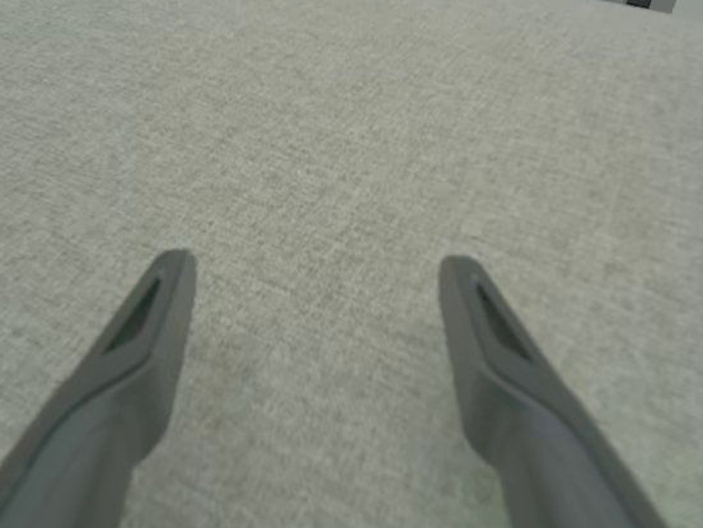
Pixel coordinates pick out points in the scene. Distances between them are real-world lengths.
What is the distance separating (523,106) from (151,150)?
0.10m

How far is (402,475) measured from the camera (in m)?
0.10

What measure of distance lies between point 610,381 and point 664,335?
0.055 feet

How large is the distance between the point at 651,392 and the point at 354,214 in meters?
0.07

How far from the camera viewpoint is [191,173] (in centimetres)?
14.8

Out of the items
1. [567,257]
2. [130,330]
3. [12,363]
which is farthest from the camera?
[567,257]

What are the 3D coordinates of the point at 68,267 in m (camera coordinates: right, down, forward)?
(-0.058, 0.001, 0.125)

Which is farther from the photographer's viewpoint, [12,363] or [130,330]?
[12,363]

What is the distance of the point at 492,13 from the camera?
0.23 meters

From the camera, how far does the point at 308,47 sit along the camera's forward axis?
201 mm

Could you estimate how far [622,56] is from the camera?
0.21 meters

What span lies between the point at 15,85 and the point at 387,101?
0.360 ft

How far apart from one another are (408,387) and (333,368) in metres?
0.01

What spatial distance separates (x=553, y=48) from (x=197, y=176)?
5.15 inches

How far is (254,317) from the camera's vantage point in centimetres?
11.7

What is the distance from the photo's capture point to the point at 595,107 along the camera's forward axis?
0.18 m

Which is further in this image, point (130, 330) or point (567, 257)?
point (567, 257)

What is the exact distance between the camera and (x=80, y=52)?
193mm

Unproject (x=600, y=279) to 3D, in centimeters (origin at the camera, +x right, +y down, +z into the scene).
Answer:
(5.0, 0.3, 12.7)

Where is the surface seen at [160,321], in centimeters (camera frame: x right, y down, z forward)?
(-2.7, 0.8, 8.7)

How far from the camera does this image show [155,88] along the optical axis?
17.7 centimetres

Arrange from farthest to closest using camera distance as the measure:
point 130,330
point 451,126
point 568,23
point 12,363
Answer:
1. point 568,23
2. point 451,126
3. point 12,363
4. point 130,330

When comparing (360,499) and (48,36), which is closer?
(360,499)
